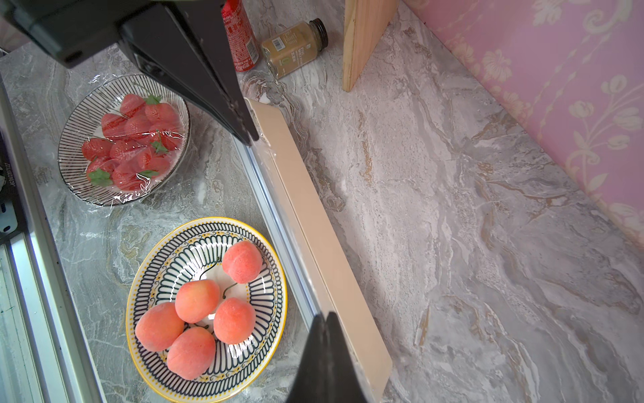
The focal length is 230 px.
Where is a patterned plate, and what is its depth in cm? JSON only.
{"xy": [184, 258], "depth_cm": 32.6}
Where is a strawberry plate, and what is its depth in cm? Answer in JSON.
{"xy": [124, 137], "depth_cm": 33.3}
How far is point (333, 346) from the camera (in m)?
0.075
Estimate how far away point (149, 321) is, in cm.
26.8
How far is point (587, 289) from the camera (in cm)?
30.2
